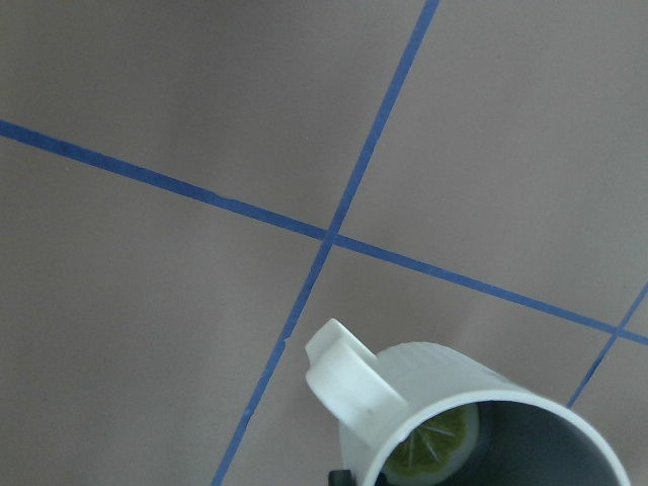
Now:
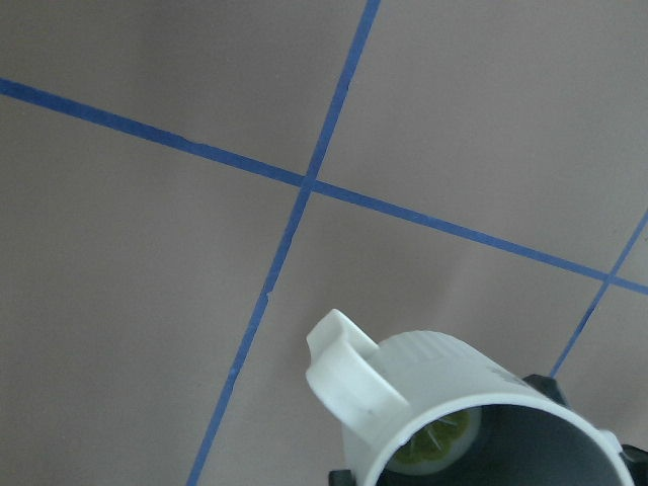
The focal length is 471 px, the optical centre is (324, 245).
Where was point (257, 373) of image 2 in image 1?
[270, 414]
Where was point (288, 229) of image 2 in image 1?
[308, 279]
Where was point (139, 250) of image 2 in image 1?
[165, 297]
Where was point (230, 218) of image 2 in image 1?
[254, 268]
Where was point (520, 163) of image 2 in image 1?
[535, 221]
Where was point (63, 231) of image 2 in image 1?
[95, 277]
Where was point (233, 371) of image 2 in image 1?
[247, 412]
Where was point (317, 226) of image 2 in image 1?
[336, 277]
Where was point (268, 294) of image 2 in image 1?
[286, 340]
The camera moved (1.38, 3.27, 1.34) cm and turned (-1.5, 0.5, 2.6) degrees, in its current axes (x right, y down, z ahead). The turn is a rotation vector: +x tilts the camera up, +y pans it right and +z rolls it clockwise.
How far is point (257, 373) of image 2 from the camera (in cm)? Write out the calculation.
Same point in image 1: (270, 414)
Lens distortion: small
With the camera's turn undone = (270, 414) rotated by (1.5, -0.5, -2.6) degrees = (274, 403)
Disparity in y = 403 - 373 = 30 px
Pixels from centre = 403 - 245 = 158 px
Depth = (focal length * move down - pixels from centre * move ahead) / disparity = (471 * 3.27 - 158 * 1.34) / 30 = (1540.17 - 211.72) / 30 = 1328.45 / 30 = 44.3 cm
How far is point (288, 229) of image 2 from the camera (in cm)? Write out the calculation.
Same point in image 1: (308, 279)
Lens distortion: small
With the camera's turn undone = (308, 279) rotated by (1.5, -0.5, -2.6) degrees = (305, 267)
Disparity in y = 267 - 229 = 38 px
Pixels from centre = 267 - 245 = 22 px
Depth = (focal length * move down - pixels from centre * move ahead) / disparity = (471 * 3.27 - 22 * 1.34) / 38 = (1540.17 - 29.48) / 38 = 1510.69 / 38 = 39.8 cm
